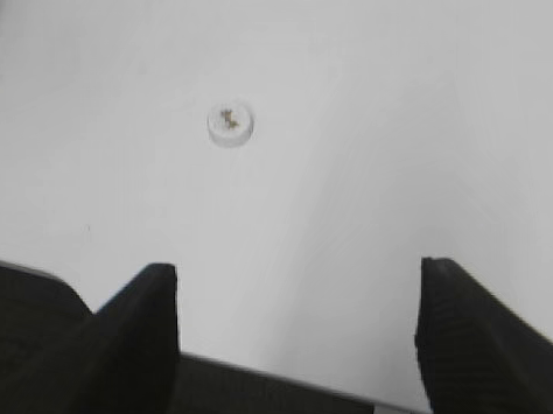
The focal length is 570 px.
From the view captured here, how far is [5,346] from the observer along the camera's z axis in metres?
1.132

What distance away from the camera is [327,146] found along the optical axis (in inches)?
15.34

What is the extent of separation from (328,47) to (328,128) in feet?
0.223

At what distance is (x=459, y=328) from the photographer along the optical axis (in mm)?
95

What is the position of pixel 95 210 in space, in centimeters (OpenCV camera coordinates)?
(-11.5, 0.2, 37.2)

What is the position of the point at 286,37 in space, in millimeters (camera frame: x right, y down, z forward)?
(7, -126, 421)

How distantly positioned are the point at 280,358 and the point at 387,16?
26.3cm

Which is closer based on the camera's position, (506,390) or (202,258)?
(506,390)

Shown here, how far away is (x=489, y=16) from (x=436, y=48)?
53 mm

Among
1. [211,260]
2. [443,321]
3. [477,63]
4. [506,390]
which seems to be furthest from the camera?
[477,63]

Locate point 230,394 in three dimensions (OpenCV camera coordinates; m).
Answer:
(-0.085, 0.349, 1.093)

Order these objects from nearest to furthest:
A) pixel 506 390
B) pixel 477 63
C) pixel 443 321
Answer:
pixel 506 390 < pixel 443 321 < pixel 477 63

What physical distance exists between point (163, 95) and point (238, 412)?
81.8 cm

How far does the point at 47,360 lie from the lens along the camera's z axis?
0.279 feet

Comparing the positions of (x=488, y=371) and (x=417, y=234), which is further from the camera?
(x=417, y=234)

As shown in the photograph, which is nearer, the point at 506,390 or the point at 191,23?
the point at 506,390

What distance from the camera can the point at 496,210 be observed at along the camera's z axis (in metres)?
0.373

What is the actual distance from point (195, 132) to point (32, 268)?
0.433ft

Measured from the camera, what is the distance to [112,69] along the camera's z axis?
0.410m

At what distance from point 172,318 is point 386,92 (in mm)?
325

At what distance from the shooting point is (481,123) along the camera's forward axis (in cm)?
39.6

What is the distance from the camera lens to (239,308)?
1.149 feet

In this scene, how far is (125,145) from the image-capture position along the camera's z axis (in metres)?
0.389
